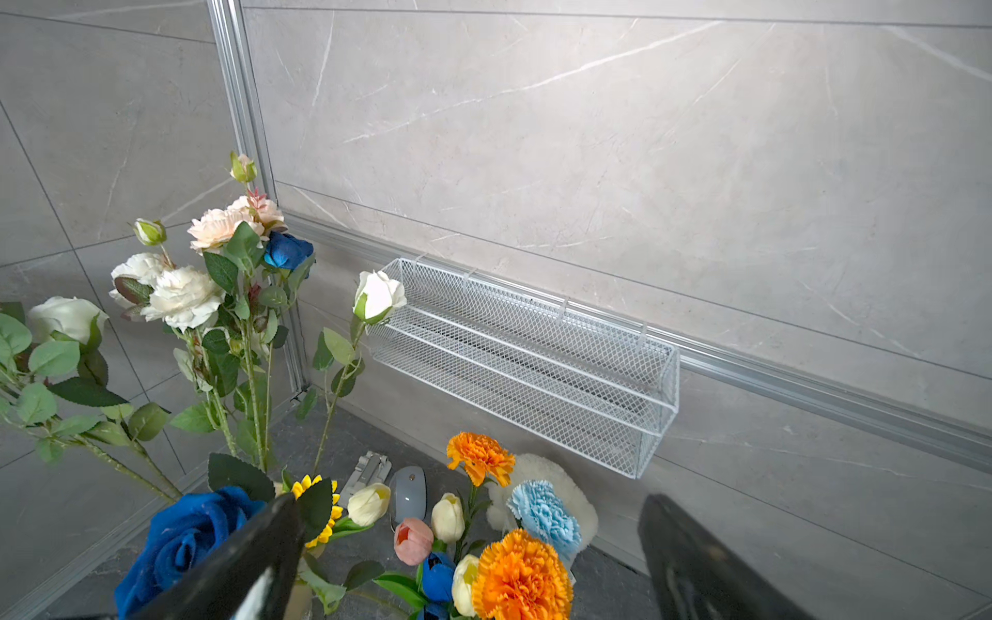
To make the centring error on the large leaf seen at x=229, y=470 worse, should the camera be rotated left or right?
right
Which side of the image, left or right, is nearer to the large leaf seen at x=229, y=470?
left
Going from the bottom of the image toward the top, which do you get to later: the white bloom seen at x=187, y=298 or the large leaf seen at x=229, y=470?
the white bloom
